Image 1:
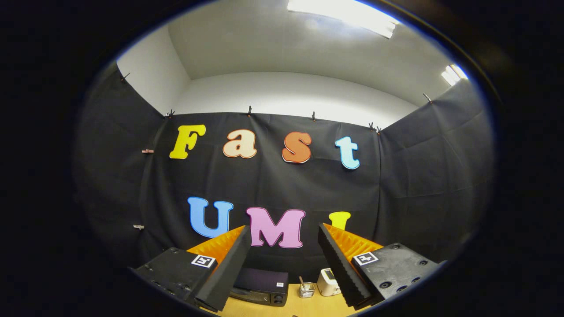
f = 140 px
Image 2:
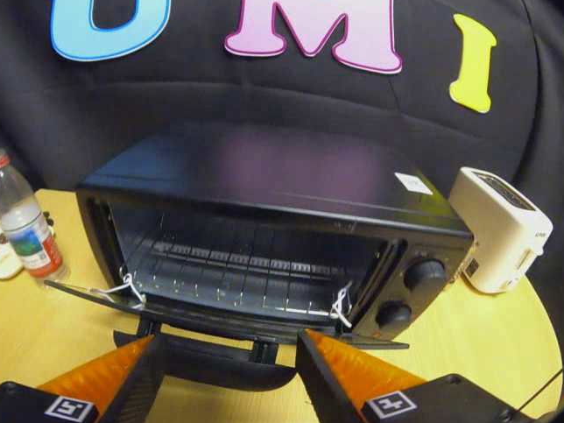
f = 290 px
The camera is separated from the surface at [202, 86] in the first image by 171.7cm.
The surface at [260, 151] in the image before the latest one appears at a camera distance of 90.2cm.
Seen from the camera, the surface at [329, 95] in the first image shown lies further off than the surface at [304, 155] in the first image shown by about 81.9cm.
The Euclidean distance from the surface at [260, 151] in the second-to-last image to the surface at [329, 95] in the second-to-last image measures 150.7cm.
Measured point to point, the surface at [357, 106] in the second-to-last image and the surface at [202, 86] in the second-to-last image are 241.9cm apart.
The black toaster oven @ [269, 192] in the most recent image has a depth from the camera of 20.6cm.
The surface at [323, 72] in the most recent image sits 49.1cm from the camera.
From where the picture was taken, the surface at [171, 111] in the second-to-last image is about 96.4cm away.
